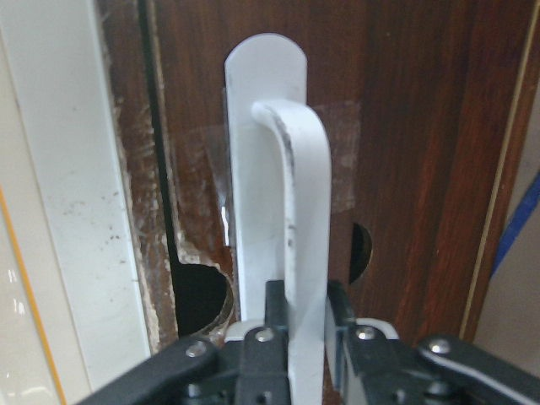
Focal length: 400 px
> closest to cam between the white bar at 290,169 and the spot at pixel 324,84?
the white bar at 290,169
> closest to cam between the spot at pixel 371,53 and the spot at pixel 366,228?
the spot at pixel 371,53
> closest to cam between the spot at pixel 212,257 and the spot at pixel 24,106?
the spot at pixel 24,106
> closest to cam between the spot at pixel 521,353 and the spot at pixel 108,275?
the spot at pixel 108,275
